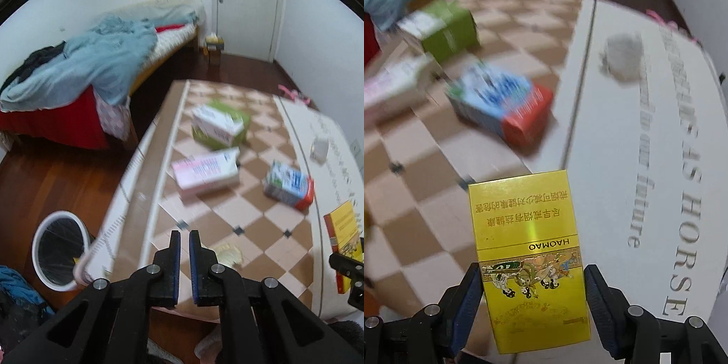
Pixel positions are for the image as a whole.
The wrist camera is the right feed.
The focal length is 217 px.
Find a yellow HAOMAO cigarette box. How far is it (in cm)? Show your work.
Pixel: (528, 241)
Opposite edges: (481, 271), (580, 255)
Size in the image = sqrt((580 - 481)**2 + (271 - 255)**2) = 100 px
Actual size ~ 5.4 cm
Distance from the camera = focal length * actual size / size in the image = 217 * 5.4 / 100 = 11.7 cm
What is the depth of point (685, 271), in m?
0.176
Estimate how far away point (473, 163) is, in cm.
19.4
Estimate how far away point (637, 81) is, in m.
0.213
